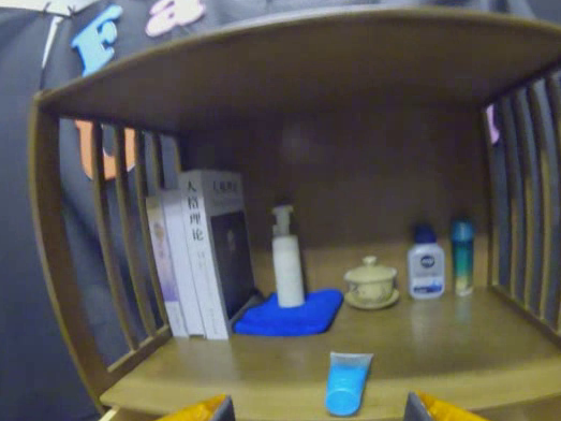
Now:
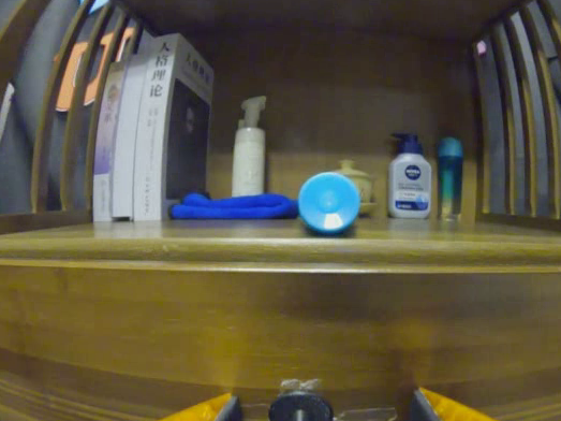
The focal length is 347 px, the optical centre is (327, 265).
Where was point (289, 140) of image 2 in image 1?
[318, 233]
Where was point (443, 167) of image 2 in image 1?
[456, 248]
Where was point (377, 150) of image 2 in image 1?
[396, 236]
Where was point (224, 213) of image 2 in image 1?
[277, 332]
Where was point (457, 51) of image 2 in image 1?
[467, 115]
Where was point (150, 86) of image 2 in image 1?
[191, 229]
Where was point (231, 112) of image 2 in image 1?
[264, 218]
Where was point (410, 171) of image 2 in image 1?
[425, 260]
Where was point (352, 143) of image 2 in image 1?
[374, 231]
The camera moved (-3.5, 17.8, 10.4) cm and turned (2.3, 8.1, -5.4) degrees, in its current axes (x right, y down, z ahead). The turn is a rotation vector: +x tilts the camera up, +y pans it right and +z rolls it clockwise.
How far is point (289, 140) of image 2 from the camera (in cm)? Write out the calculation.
Same point in image 1: (318, 233)
Lens distortion: too large to triangulate
Depth ≈ 49.0 cm
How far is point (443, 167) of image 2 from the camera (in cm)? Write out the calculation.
Same point in image 1: (456, 248)
Lens distortion: too large to triangulate
Depth ≈ 49.4 cm
